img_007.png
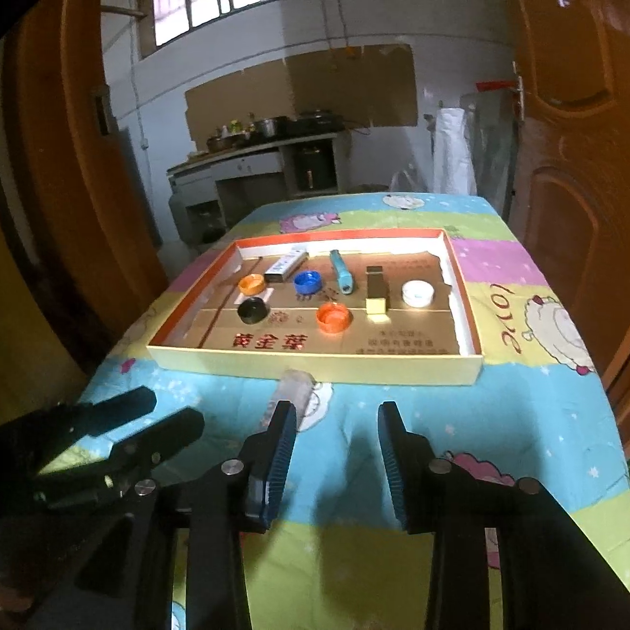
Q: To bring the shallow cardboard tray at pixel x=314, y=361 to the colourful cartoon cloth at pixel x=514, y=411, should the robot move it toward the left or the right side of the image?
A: right
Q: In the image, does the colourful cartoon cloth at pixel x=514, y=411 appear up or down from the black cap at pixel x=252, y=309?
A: down
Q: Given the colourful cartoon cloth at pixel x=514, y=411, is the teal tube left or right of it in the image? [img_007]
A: left
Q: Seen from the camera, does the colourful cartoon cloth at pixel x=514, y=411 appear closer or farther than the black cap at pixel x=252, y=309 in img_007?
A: closer
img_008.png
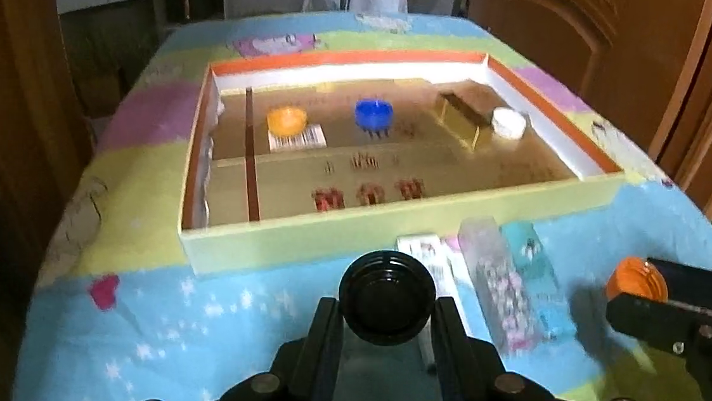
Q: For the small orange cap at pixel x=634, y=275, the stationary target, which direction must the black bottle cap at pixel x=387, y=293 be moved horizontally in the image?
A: right
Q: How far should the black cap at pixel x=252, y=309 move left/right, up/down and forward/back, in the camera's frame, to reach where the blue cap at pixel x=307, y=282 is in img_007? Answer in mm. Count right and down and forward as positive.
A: (55, -30, 25)
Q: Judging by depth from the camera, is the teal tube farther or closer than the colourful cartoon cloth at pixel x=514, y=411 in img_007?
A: farther
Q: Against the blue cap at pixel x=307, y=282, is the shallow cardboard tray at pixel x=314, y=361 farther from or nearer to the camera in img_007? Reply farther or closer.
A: closer
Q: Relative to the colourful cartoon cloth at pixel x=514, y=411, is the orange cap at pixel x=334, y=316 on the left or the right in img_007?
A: left
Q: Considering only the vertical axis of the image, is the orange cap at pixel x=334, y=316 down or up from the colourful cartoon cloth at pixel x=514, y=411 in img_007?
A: up
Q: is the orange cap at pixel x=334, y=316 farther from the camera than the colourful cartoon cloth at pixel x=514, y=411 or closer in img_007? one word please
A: farther
